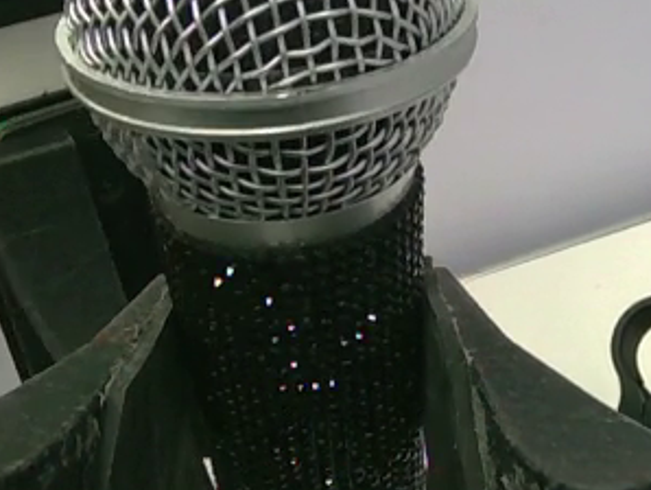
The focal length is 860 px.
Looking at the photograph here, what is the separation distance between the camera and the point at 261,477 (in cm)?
14.0

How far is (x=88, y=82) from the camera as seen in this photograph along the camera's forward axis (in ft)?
0.328

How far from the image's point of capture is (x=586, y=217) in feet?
3.123

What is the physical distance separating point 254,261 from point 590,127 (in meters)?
0.836

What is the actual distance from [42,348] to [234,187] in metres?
0.095

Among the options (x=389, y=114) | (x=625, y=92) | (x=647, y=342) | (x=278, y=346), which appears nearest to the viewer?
(x=389, y=114)

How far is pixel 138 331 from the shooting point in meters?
0.113

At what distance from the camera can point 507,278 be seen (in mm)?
888

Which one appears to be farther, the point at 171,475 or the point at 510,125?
the point at 510,125

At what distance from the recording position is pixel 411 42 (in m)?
0.100

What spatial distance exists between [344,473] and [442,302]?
3.4 cm

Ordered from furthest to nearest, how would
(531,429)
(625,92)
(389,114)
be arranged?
(625,92)
(389,114)
(531,429)

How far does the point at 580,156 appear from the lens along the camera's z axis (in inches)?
35.66

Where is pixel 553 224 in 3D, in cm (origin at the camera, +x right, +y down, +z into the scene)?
(25.4, -2.4, 95.1)

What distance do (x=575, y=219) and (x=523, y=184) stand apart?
0.084 meters

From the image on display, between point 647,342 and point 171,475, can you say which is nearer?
point 171,475

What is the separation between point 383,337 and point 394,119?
0.124ft

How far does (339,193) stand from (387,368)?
34 millimetres

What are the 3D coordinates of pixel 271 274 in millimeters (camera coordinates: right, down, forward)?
(-7, 4, 115)

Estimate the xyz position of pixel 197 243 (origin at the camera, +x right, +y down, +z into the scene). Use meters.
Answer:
(-0.017, 0.000, 0.115)

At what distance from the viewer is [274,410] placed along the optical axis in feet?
0.424

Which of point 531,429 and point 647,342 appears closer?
point 531,429

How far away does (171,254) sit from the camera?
121 millimetres
